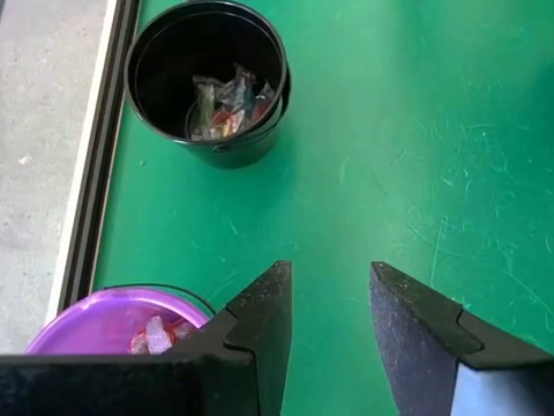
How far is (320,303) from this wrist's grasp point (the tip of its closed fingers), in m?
0.296

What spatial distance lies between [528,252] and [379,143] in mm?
198

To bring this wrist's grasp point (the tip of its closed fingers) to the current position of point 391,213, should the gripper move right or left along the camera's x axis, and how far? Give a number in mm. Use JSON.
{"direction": "right", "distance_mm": 111}

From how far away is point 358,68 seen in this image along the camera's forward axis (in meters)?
0.450

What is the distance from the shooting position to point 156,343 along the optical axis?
33.6 centimetres

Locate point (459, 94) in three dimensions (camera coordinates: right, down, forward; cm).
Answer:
(21.7, -13.5, 43.0)

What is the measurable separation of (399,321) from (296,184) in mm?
348

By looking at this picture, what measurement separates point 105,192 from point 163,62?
6.39 inches

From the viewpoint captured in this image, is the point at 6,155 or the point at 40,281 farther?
the point at 6,155

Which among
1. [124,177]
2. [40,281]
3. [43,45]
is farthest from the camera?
[43,45]

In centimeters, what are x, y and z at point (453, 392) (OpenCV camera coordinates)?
(2.9, 3.0, 5.9)

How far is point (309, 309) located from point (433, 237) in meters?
0.154

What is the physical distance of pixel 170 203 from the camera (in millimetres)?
434

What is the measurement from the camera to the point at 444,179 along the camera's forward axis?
0.409 meters

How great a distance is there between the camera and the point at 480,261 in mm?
384

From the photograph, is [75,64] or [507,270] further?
[75,64]

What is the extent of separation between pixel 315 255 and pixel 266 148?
0.419ft

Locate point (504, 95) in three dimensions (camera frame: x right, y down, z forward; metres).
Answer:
(0.269, -0.133, 0.424)

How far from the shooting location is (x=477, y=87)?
1.411ft

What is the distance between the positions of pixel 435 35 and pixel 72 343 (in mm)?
502

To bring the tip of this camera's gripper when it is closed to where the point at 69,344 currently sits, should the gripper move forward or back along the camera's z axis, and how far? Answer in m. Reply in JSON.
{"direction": "forward", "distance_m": 0.187}

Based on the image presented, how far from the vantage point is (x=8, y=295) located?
1291 mm

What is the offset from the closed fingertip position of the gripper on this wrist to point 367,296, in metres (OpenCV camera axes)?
(0.079, 0.073, 0.280)

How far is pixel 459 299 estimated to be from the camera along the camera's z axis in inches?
14.88

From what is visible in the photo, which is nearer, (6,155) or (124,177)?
(124,177)

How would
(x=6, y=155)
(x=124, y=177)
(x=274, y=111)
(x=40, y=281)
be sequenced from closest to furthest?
(x=274, y=111) → (x=124, y=177) → (x=40, y=281) → (x=6, y=155)

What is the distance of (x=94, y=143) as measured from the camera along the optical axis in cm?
44.5
